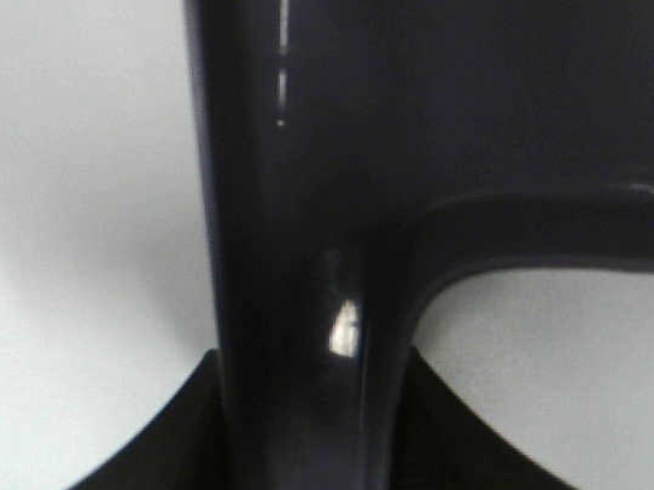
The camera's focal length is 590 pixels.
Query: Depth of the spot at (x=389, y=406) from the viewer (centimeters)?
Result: 11.3
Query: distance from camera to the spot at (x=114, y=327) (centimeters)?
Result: 14.4
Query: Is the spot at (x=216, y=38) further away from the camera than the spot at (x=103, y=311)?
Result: no
